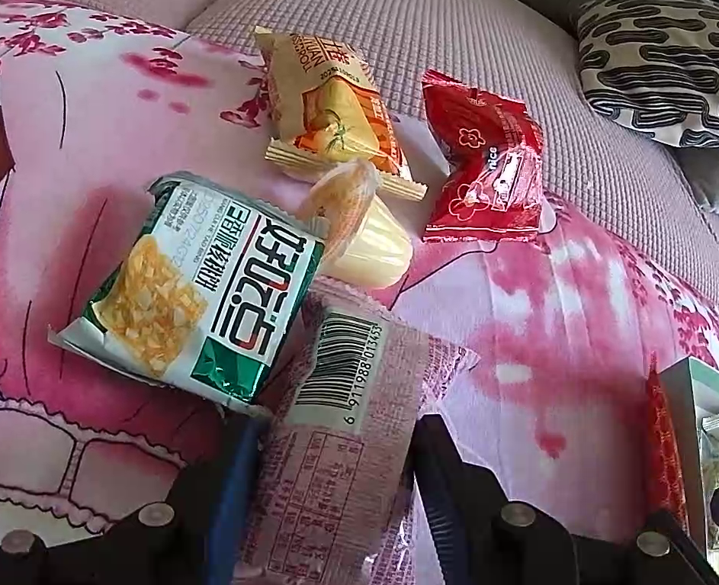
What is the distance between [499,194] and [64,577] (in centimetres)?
20.8

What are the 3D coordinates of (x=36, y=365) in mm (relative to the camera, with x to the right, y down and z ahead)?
(-90, 20, 107)

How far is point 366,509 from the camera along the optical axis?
10.0 cm

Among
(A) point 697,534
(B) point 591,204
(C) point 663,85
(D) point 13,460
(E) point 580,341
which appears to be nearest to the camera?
(D) point 13,460

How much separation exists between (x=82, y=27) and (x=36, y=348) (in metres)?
0.192

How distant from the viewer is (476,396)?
0.564 ft

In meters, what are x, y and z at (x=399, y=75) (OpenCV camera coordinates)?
(0.029, -0.149, 0.298)

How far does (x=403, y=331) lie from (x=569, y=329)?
0.410 feet

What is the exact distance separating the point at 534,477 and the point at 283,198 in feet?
0.484

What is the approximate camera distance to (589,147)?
34.8cm

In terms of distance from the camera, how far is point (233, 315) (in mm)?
123

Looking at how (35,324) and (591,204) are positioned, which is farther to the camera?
(591,204)

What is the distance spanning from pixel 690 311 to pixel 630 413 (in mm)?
145

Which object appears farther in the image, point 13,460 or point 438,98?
point 438,98

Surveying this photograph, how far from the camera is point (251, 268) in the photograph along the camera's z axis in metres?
0.131

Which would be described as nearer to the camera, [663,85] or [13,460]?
[13,460]

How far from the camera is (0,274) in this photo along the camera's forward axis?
4.41 inches

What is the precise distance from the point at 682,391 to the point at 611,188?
20.4 cm

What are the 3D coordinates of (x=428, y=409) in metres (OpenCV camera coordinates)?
(0.019, 0.032, 0.124)

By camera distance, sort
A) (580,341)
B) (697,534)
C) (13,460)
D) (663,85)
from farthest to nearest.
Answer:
(663,85) > (580,341) > (697,534) > (13,460)

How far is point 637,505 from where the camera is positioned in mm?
177

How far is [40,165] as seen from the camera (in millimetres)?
138

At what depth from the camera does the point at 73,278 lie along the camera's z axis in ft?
0.410
